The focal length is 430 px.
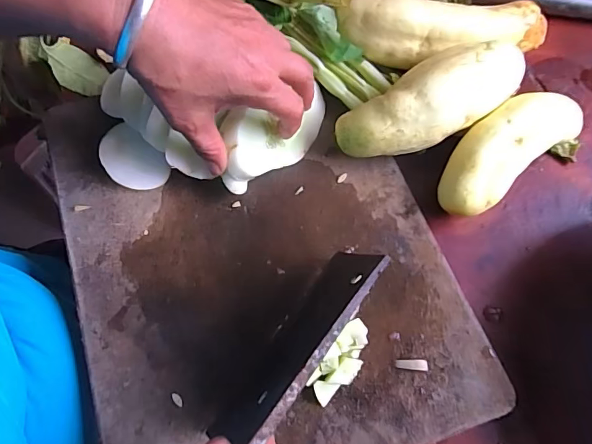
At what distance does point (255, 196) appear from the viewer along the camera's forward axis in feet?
1.167

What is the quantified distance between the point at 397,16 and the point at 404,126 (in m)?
0.104

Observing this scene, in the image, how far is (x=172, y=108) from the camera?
262 millimetres

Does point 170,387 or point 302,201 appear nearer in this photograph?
point 170,387

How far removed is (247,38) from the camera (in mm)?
261

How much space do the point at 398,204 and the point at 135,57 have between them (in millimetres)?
227

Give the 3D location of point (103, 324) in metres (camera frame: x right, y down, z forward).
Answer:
(-0.143, 0.076, 0.316)

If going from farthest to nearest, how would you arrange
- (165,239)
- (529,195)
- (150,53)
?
(529,195), (165,239), (150,53)

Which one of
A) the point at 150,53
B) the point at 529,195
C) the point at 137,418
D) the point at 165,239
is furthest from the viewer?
the point at 529,195

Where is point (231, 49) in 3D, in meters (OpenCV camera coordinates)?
(-0.038, -0.101, 0.254)

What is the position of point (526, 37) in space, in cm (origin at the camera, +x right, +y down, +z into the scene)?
(20.6, -16.5, 39.8)

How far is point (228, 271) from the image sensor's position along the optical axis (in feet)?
1.112

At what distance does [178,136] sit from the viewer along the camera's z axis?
324 millimetres

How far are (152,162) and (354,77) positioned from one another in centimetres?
18.3

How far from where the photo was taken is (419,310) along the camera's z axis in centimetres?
33.0

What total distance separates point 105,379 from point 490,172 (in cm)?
32.3

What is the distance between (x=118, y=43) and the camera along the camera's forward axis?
0.228 metres

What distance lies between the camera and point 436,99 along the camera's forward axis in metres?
0.328

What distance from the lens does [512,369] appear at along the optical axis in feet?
1.087

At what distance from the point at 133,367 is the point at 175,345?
0.032 m

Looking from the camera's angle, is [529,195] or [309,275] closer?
[309,275]

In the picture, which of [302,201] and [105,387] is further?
[302,201]

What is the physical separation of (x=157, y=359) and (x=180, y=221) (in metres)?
0.109
